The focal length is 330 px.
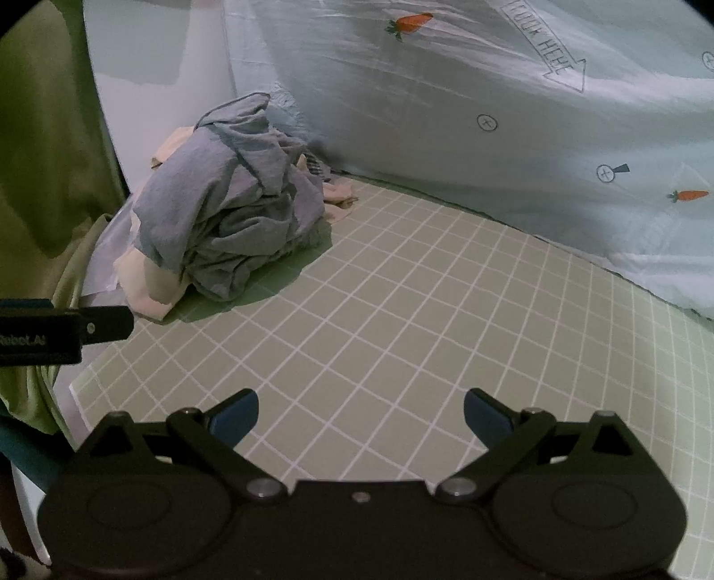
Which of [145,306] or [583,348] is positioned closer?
[583,348]

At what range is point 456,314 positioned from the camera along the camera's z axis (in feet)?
1.152

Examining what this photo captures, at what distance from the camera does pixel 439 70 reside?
14.03 inches

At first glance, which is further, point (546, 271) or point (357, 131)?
point (357, 131)

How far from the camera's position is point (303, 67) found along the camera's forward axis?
0.470m

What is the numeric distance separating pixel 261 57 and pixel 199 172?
15.39 inches

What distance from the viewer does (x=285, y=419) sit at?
273mm

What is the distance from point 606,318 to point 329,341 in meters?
0.338

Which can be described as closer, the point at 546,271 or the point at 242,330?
the point at 242,330

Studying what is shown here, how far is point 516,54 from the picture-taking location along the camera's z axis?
288 mm

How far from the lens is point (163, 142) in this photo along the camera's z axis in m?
0.508

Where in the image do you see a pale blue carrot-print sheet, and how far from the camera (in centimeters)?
[491, 112], 36.5 centimeters

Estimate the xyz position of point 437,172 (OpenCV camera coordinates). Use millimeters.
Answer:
(117, -215, 490)

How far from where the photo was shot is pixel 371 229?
47.1cm

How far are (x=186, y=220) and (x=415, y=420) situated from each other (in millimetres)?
292

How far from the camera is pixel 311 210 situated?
39.7cm

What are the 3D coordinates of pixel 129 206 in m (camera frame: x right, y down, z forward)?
(-0.416, -0.182, 0.469)

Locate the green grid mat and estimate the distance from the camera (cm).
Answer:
(402, 312), 35.5 cm

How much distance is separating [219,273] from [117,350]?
169 millimetres
